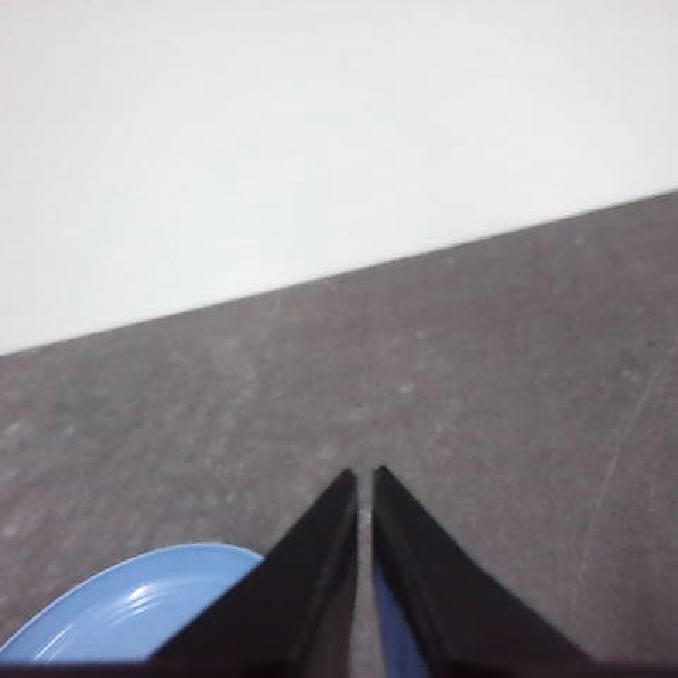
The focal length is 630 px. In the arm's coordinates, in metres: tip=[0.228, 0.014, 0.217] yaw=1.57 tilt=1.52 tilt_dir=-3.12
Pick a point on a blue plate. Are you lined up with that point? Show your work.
Blue plate: at (132, 609)
Where the gripper would land, going straight down: below the picture
Gap right in the picture ≈ -0.206 m
Gap up in the picture ≈ 0.185 m
Picture right, in the arm's axes = (cos(yaw), sin(yaw)) = (cos(1.57), sin(1.57)) = (0.001, 1.000)
Picture up, in the arm's axes = (-sin(yaw), cos(yaw)) = (-1.000, 0.001)
Move = gap right × picture right + gap up × picture up = -0.206 × (0.001, 1.000) + 0.185 × (-1.000, 0.001) = (-0.185, -0.206) m
Goal = tip + move = (0.228, 0.014) + (-0.185, -0.206) = (0.043, -0.192) m
Length of the move = √((-0.185)² + (-0.206)²) = 0.277 m
Lined up (within 0.02 m)? 0.277 ≥ 0.02, so no
